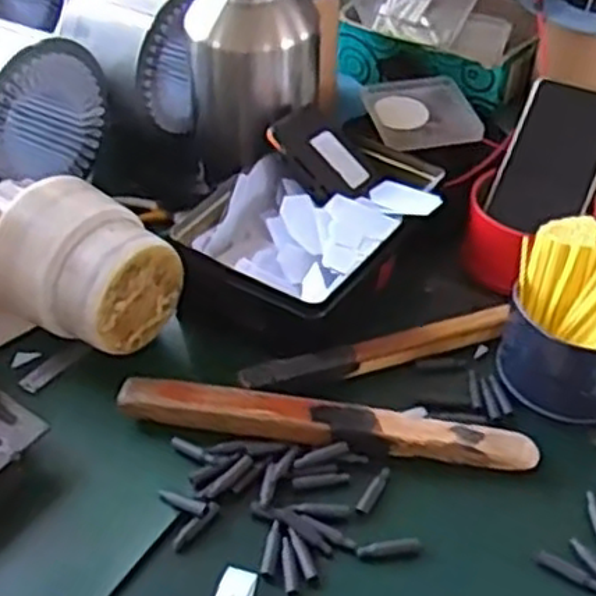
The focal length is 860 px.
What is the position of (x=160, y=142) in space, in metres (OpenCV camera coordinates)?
(-0.136, -0.154, 0.844)

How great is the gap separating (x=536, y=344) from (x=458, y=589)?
0.179 meters

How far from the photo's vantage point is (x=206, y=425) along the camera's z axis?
22.90 inches

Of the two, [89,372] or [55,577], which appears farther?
[89,372]

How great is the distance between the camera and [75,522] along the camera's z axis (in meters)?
0.544

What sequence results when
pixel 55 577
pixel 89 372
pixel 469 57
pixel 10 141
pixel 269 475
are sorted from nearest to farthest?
pixel 55 577, pixel 269 475, pixel 89 372, pixel 10 141, pixel 469 57

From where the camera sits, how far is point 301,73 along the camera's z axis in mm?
781

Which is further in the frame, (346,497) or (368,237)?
(368,237)

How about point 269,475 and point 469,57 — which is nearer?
point 269,475

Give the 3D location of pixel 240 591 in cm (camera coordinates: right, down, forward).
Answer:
(-3.3, 16.9, 49.5)

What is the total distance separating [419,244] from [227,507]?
1.060ft

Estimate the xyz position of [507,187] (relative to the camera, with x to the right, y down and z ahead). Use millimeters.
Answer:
(178, -94, 734)

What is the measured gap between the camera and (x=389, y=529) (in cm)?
55.0

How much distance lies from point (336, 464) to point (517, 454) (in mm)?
119

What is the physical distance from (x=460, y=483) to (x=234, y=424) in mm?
154

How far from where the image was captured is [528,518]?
1.812 feet

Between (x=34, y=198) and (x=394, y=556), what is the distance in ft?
1.170

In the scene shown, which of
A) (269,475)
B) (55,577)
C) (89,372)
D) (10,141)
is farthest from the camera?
(10,141)

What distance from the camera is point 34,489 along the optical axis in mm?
559

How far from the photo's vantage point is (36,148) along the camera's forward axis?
756 millimetres

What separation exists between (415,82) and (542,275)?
0.356m

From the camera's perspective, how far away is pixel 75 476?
1.872 feet

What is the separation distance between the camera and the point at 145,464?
57.5cm
